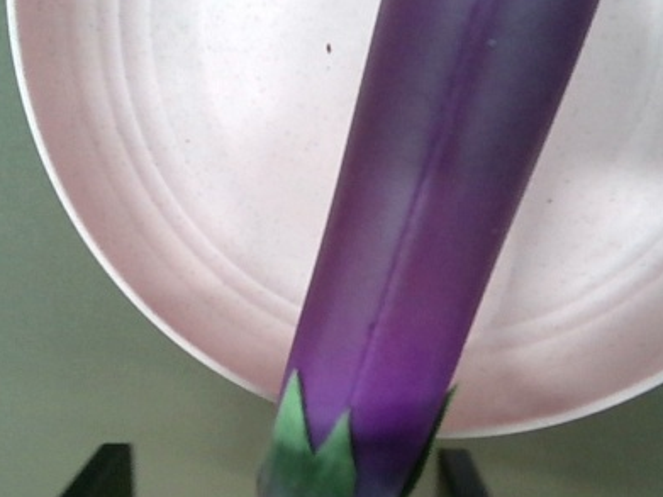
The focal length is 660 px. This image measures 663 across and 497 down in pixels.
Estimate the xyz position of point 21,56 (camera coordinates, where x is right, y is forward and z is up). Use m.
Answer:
(-0.079, 0.166, 0.049)

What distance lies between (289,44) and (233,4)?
0.018 meters

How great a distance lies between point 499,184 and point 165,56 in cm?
10.3

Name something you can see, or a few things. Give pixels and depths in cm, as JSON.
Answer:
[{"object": "pink plate", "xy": [168, 90], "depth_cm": 18.1}]

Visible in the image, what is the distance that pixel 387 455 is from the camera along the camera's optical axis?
138mm

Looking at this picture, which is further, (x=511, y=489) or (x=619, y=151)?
(x=511, y=489)

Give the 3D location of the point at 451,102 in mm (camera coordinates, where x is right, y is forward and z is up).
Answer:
(21, 115, 26)

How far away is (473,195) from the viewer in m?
0.121

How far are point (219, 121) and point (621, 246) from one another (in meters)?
0.111

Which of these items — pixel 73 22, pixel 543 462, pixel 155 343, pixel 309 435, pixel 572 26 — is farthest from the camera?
pixel 155 343

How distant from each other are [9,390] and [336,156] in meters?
0.163

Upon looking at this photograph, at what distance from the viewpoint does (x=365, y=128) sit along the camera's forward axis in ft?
0.414

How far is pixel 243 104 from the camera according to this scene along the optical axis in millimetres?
179

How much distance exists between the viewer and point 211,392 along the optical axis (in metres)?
0.221

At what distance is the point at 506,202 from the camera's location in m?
0.126

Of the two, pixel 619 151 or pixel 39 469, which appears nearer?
pixel 619 151

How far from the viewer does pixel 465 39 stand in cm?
11.2

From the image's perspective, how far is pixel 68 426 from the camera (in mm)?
245
